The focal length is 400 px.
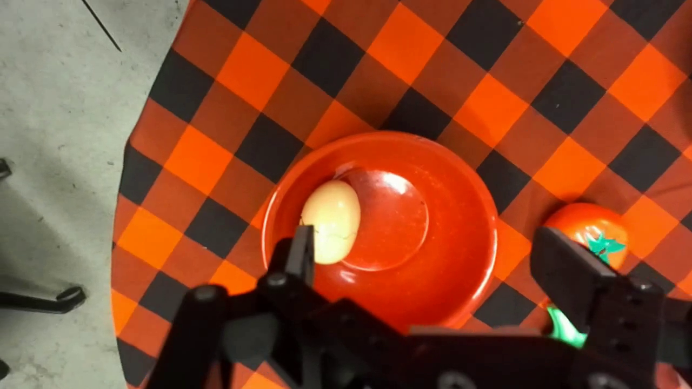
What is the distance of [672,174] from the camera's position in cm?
30.9

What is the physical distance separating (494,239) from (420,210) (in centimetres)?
6.9

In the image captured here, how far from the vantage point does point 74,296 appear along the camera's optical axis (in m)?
1.213

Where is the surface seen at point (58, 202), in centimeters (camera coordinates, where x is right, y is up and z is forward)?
(-83.1, -1.9, 114.3)

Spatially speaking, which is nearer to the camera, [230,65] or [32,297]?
[230,65]

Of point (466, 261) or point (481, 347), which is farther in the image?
point (466, 261)

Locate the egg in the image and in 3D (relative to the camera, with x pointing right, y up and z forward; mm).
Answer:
[334, 216], at (-9, -15, 287)

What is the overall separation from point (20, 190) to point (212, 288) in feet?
4.463

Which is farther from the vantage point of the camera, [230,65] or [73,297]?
[73,297]

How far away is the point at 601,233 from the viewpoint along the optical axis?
0.936 ft

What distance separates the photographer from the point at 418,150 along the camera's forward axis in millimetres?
265

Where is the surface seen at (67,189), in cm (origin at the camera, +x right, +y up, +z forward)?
(-79.6, 1.8, 113.1)

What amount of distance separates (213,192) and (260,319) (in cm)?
23.9

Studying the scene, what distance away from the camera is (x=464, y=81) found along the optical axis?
0.961 feet

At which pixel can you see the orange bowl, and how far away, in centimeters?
(453, 216), 30.5 centimeters

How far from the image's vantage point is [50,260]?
1200 millimetres

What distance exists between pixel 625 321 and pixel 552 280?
5.5 cm

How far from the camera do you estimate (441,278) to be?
0.313 m

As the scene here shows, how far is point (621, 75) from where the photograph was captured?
28.9 centimetres
